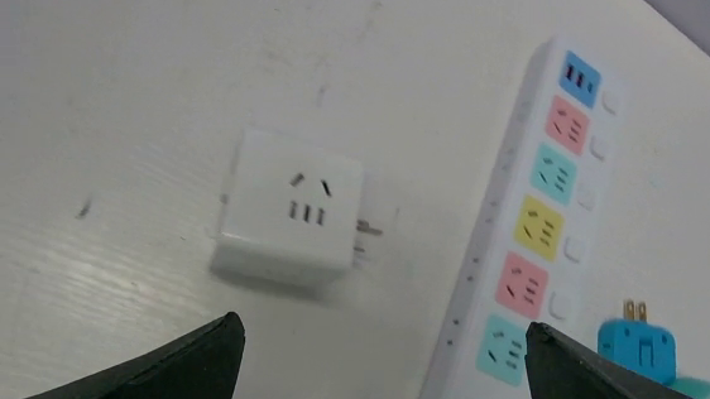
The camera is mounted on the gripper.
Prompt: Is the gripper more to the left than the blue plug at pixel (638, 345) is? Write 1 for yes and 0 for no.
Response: 1

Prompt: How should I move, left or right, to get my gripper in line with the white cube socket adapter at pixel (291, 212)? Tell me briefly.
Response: Left!

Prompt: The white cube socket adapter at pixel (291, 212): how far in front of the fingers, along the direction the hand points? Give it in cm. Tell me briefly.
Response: Looks like 7.9 cm.

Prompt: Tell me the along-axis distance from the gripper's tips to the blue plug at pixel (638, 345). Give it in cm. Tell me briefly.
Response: 10.8 cm.

